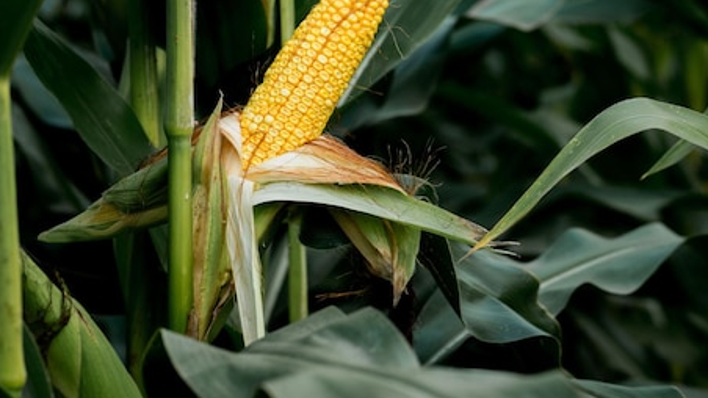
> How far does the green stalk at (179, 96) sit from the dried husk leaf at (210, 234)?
Estimated: 9.9 cm.
